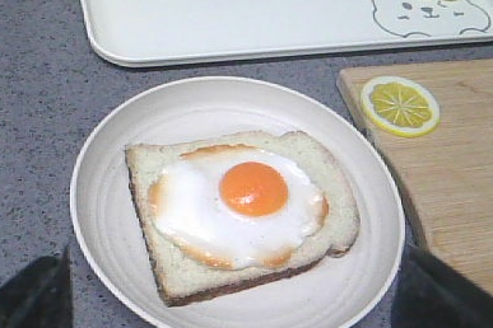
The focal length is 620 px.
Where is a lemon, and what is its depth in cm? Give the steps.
Position in the image: (400, 106)
Edge pixels: (362, 89), (437, 121)
Size in the image = √((437 - 362)² + (121 - 89)²) = 82 px
Actual size ≈ 6.0 cm
Distance = focal length × actual size / size in the image = 620 × 6.0 / 82 = 45.4 cm
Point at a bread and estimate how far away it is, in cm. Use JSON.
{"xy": [185, 280], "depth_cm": 33.8}
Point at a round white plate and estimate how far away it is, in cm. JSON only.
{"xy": [298, 312], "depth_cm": 35.1}
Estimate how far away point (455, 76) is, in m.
0.506
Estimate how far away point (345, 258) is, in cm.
38.0
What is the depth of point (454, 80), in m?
0.503
